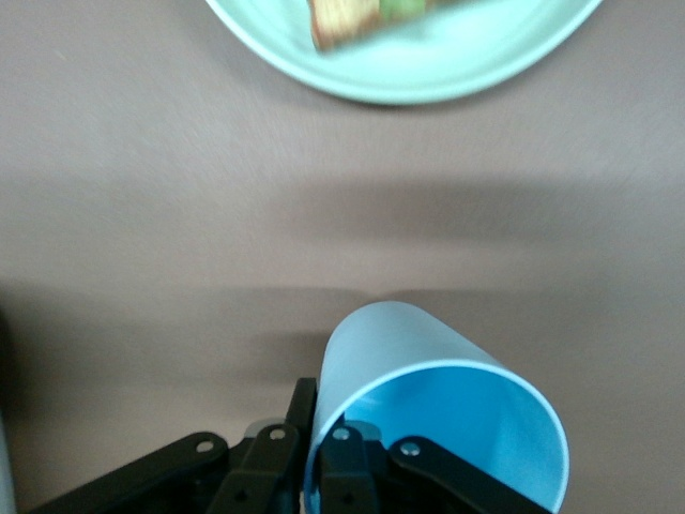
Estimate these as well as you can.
Prompt: I want to know how far the surface at <552, 337> is from the camera. Measure in centimeters. Roughly is fine. Reply in plain English.
Response: 22 cm.

Prompt: I want to know how far the surface at <521, 114> is from the camera. Measure in centimeters. Roughly is fine. Reply in plain English.
Response: 19 cm.

Prompt: I want to know how far the surface at <257, 28> is from the camera. Measure in centimeters. Roughly is fine. Reply in plain English.
Response: 17 cm.

